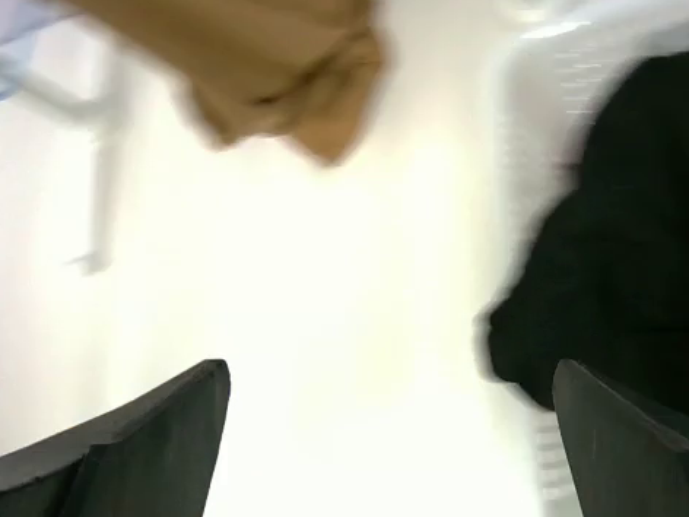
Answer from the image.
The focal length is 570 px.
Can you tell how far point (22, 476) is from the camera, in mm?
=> 76
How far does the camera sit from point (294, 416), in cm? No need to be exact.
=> 51
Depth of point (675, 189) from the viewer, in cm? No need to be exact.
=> 26
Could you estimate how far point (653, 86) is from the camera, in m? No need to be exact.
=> 0.28
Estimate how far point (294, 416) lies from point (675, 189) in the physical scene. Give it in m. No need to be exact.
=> 0.37
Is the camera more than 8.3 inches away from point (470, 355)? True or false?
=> true
